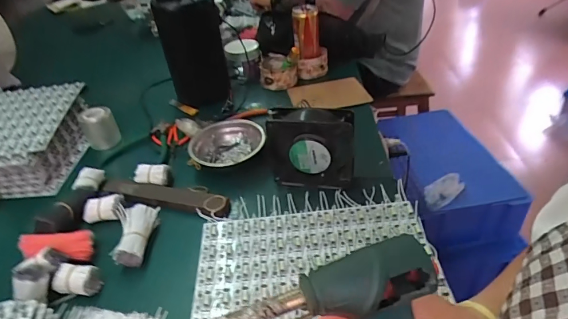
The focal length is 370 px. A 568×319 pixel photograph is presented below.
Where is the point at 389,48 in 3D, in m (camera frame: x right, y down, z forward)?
(0.346, -0.367, 1.234)

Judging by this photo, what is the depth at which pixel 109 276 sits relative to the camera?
0.48 metres

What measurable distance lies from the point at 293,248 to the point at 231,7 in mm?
1216

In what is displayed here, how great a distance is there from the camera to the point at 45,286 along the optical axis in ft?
1.43

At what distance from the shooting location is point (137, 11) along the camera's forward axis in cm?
146.3

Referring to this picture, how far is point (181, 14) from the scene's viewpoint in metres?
0.72

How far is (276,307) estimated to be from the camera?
0.24 meters

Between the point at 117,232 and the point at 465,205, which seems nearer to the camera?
the point at 117,232

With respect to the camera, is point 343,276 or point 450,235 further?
point 450,235

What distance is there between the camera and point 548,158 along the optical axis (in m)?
1.90

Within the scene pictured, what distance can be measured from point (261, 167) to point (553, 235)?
418mm

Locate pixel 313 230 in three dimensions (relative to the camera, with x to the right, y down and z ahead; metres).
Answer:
(0.040, 0.096, 0.505)

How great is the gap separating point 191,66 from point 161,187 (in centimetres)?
33.5

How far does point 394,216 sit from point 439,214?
0.50 m

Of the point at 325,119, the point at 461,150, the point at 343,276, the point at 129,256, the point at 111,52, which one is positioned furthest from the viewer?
the point at 111,52

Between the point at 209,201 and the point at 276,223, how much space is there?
109 millimetres

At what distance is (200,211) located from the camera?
1.808ft

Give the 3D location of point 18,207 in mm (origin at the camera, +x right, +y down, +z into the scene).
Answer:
(-443, 81, 624)

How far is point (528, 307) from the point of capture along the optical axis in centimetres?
24.5

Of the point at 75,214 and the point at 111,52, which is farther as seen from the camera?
the point at 111,52

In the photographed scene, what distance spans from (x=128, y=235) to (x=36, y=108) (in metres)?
0.41

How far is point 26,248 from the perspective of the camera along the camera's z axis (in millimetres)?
496

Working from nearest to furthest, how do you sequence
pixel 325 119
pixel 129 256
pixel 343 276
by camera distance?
pixel 343 276
pixel 129 256
pixel 325 119
